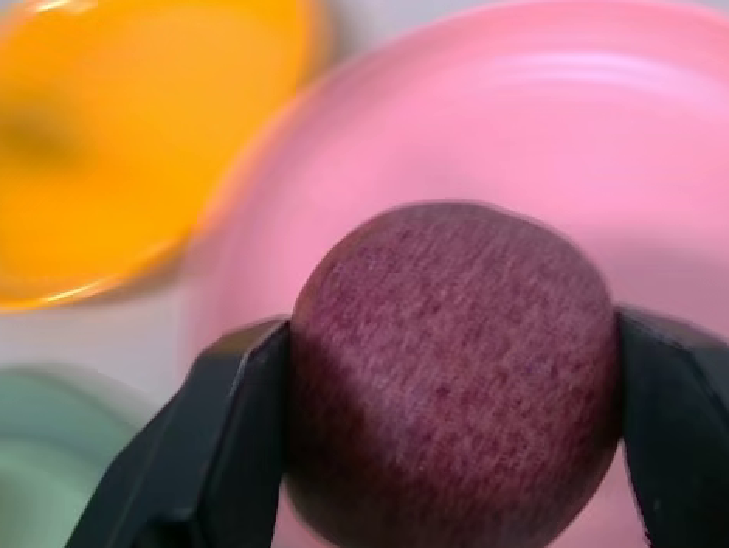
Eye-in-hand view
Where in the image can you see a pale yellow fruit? Not in the image
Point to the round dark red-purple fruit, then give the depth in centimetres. (452, 390), 8 centimeters
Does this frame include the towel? No
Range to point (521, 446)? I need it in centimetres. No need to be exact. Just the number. 8
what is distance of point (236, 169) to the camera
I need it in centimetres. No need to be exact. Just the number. 23
